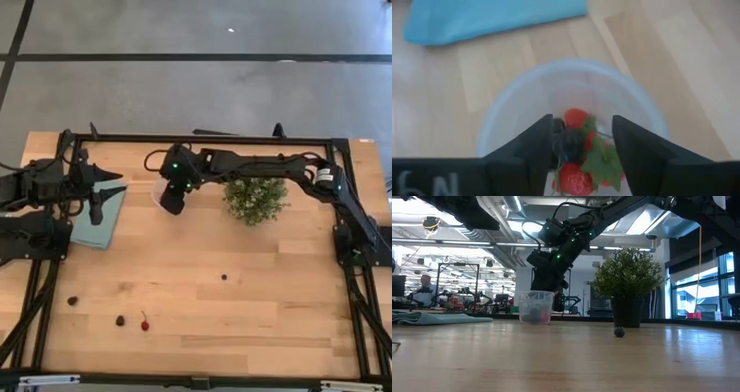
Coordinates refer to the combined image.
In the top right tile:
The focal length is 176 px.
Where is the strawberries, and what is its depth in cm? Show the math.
Pixel: (575, 117)
Opposite edges: (563, 117), (586, 117)
Apparent size = 586 - 563 = 23 px
Physical size ~ 2.1 cm
Distance = focal length * physical size / apparent size = 176 * 2.1 / 23 = 16.1 cm
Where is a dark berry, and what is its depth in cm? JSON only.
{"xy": [569, 142], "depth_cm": 14.0}
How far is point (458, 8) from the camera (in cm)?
20.6
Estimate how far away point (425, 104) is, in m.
0.196
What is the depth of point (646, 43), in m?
0.187
